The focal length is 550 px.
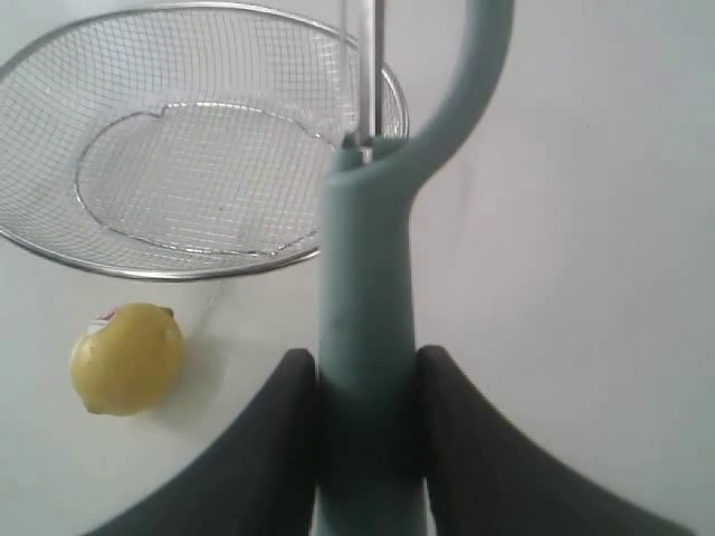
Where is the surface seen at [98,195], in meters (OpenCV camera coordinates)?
(-0.197, -0.039, 0.424)

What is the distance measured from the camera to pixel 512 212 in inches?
14.74

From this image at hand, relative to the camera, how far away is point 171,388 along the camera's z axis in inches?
13.54

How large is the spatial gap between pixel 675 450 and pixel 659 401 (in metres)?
0.03

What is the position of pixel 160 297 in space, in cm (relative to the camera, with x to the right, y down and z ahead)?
(-13.3, 3.5, 37.7)

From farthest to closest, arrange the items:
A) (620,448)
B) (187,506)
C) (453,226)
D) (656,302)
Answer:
(453,226) > (656,302) > (620,448) > (187,506)

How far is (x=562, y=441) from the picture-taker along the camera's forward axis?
30.2cm

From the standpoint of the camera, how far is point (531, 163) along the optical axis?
39.1 centimetres

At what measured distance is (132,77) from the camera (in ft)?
1.50

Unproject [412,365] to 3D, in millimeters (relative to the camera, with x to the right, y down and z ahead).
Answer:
(11, 23, 106)

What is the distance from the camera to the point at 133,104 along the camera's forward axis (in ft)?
1.51

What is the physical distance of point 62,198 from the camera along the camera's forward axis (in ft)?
1.40

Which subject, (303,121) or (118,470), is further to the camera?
(303,121)

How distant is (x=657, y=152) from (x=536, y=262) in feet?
0.40

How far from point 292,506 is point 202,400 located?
10.62 inches

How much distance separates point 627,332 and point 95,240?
1.183ft

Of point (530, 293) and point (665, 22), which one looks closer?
point (530, 293)

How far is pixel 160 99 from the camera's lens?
1.510 ft

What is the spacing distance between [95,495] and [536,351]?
0.881 feet

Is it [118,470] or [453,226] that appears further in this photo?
[453,226]

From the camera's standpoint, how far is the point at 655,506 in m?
0.28

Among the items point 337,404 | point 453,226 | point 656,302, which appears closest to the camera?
point 337,404
